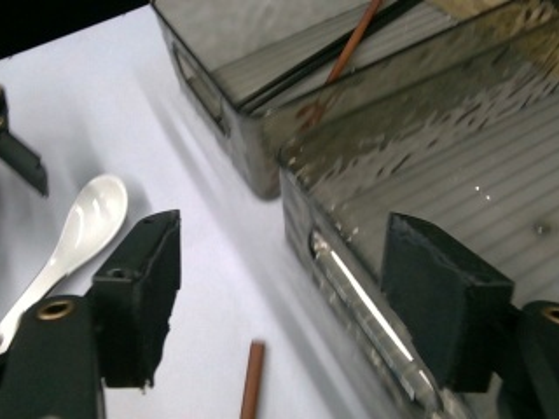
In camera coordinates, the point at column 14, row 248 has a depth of twenty-four centimetres.
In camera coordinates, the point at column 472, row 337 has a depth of seven centimetres.
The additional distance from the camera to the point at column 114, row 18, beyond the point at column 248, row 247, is seventeen centimetres.
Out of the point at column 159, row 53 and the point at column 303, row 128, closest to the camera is the point at column 303, row 128.
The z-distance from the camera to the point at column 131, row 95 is thirty-three centimetres.
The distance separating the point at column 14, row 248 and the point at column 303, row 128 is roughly twenty-one centimetres.
